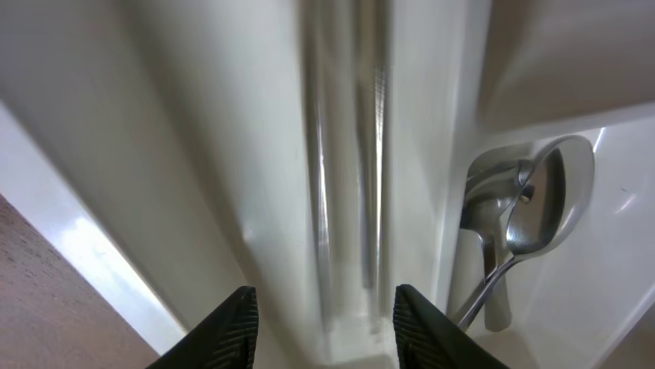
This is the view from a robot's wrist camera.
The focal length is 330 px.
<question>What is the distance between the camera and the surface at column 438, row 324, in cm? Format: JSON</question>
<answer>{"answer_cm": 6.9}</answer>
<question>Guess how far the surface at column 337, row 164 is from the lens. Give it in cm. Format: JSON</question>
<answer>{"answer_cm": 14.3}</answer>
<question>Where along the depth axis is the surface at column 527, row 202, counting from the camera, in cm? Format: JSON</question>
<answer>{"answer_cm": 16.2}</answer>
